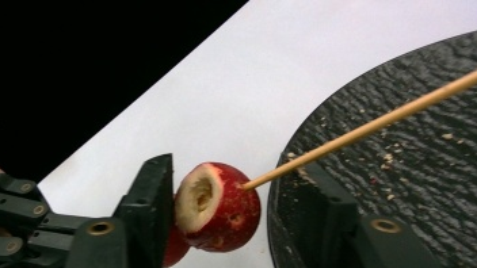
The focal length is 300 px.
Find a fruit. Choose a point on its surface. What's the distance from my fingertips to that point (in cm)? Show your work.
Where the fingertips would meet: pixel (230, 179), depth ≈ 11.2 cm
Fruit: pixel (218, 207), depth ≈ 8.5 cm
Forward = object depth - fingertip depth = 8.5 - 11.2 = -2.7 cm
Right of the fingertips ≈ -0.5 cm
Down from the fingertips ≈ 0.7 cm
Total distance = √(forward² + right² + down²) = √((-2.7)² + (-0.5)² + 0.7²) = 2.8 cm
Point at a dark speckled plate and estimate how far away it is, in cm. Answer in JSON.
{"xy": [415, 172], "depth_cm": 15.2}
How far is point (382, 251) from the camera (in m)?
0.06
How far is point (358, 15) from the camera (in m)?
0.29
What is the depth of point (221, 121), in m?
0.30
